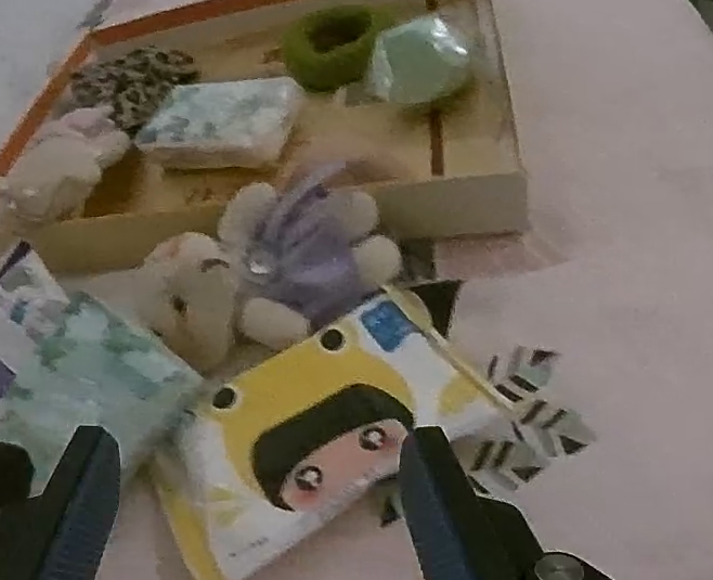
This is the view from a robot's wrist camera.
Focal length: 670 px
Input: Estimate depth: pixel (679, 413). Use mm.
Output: Approx. 202 mm.
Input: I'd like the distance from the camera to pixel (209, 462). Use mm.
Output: Approx. 209 mm.
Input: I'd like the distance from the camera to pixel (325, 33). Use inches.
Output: Approx. 15.4 in.
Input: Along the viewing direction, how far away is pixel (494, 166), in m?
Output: Approx. 0.296 m.
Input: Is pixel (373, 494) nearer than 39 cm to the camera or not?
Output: Yes.
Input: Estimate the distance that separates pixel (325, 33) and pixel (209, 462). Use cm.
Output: Approx. 28.3 cm.
